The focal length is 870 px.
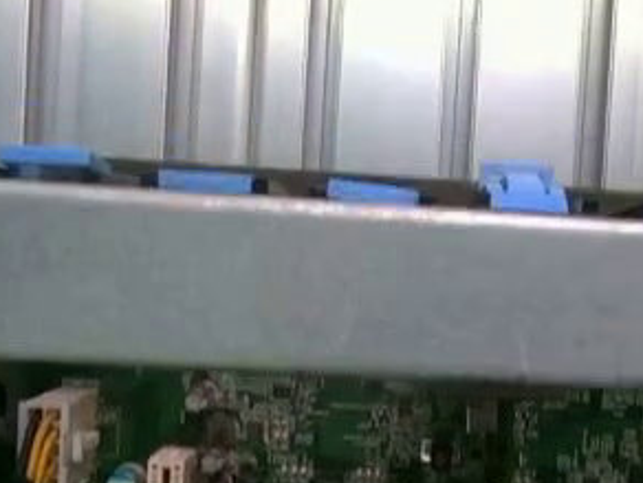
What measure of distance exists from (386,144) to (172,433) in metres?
0.099

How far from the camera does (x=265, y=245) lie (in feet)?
0.278

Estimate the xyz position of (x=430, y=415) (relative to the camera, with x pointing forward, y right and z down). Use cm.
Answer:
(23.0, 2.9, 4.7)

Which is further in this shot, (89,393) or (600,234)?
(89,393)

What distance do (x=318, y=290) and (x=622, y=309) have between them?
0.097 feet

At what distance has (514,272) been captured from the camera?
8.2cm

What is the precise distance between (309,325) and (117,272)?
0.019 metres

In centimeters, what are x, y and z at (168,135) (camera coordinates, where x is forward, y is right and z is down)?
(25.8, -4.2, -3.0)

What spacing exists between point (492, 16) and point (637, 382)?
18.6 cm

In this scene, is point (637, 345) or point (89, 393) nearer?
point (637, 345)

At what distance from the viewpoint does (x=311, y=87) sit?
0.832 feet

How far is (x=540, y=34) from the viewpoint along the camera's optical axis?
0.248m

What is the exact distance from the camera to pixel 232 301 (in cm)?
8.5

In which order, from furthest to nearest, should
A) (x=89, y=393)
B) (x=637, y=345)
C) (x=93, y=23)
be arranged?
(x=93, y=23) > (x=89, y=393) > (x=637, y=345)

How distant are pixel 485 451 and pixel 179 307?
0.529ft

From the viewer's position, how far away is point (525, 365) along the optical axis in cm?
8.2

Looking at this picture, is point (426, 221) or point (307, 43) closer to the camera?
point (426, 221)

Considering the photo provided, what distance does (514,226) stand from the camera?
8.3cm

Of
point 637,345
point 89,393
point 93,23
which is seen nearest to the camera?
point 637,345

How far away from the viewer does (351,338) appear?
3.29 inches

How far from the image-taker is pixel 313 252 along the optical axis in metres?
0.084

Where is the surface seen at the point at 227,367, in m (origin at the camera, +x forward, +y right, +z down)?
(0.086, -0.009, 0.012)

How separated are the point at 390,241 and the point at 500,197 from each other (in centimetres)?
3.4
